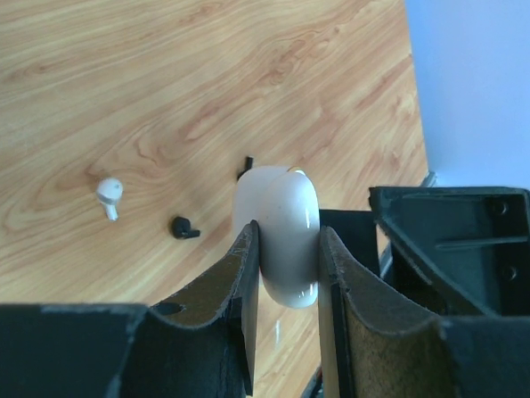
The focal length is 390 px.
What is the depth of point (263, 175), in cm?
16.1
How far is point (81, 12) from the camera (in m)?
0.244
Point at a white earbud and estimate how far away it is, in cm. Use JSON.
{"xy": [110, 186], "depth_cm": 26.5}
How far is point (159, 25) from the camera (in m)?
0.291
